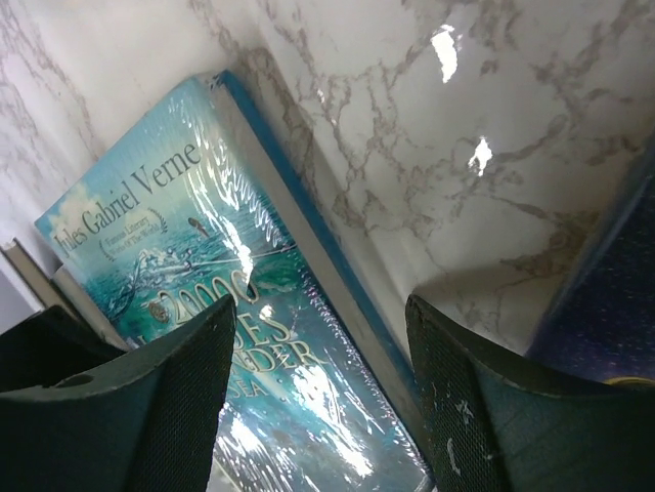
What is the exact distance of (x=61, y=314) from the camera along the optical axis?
277 millimetres

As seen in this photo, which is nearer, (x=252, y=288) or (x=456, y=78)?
(x=456, y=78)

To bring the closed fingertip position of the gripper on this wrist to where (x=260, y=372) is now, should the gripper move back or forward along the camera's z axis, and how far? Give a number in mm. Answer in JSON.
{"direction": "forward", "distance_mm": 26}

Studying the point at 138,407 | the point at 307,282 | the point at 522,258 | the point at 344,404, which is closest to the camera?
the point at 138,407

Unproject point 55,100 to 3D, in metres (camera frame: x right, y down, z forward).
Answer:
(-0.151, -0.082, 0.221)

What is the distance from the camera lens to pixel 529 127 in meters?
0.097

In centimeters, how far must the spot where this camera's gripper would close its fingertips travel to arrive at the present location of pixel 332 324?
1.1

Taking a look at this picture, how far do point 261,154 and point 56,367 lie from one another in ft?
0.769

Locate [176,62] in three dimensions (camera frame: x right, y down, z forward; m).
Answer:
(-0.057, -0.071, 0.152)

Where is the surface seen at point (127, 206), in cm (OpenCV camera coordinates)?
(-7.9, -1.6, 15.9)

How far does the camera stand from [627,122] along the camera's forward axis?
86 millimetres

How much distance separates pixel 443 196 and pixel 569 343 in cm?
5.4

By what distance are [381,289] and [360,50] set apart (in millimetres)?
85

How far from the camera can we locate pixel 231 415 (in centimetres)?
20.6

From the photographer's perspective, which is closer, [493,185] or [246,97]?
[493,185]

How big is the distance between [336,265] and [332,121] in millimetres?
52

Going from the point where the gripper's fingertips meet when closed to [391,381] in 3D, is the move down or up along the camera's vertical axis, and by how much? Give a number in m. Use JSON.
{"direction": "down", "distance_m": 0.031}

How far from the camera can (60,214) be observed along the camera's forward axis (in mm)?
186

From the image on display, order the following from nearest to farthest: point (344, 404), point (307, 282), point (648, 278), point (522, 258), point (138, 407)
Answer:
1. point (138, 407)
2. point (648, 278)
3. point (522, 258)
4. point (307, 282)
5. point (344, 404)

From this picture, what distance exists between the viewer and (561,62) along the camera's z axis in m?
0.087

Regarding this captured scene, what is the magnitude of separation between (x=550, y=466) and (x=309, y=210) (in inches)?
4.28

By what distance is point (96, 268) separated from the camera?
0.635 feet

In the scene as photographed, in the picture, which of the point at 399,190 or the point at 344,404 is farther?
the point at 344,404

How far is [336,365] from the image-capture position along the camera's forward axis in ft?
0.494

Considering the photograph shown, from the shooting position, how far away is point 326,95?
124mm

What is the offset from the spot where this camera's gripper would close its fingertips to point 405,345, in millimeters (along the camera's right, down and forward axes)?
(35, 20, 15)

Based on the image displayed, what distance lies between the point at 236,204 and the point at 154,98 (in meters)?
0.077
